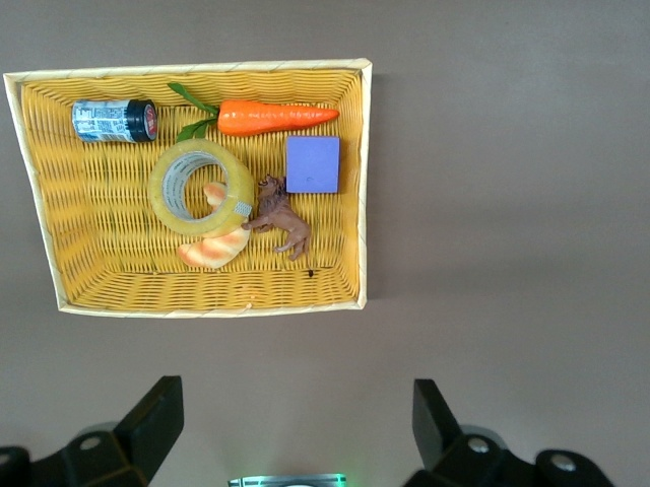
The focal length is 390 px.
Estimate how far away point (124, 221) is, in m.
0.52
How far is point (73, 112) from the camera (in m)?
0.43
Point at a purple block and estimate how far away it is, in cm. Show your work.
Pixel: (312, 156)
Edge pixels: (312, 136), (312, 192)
Size in pixels = 192 - 136 = 56 px
Actual size: about 6.3 cm
Depth = focal length * actual size / size in pixels = 390 * 6.3 / 56 = 43.9 cm
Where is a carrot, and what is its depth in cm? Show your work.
Pixel: (242, 119)
Edge pixels: (218, 118), (334, 118)
Size in pixels = 334 - 218 = 116 px
Actual size: about 13.7 cm
Depth = focal length * actual size / size in pixels = 390 * 13.7 / 116 = 46.1 cm
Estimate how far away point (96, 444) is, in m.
0.10
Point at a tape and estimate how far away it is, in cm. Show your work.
Pixel: (184, 157)
Edge pixels: (148, 188), (253, 188)
Size in pixels = 253 - 148 = 105 px
Actual size: about 12.0 cm
Depth = focal length * actual size / size in pixels = 390 * 12.0 / 105 = 44.6 cm
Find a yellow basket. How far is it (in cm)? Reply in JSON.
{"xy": [116, 266], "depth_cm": 54.0}
